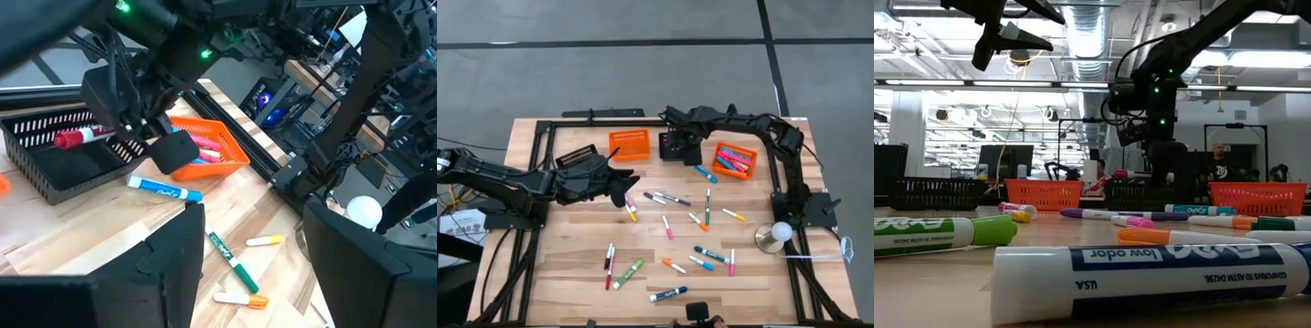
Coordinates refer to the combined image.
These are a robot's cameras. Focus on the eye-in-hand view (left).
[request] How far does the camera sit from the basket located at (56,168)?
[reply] 0.373 m.
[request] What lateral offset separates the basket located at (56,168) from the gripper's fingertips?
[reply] Left 0.232 m.
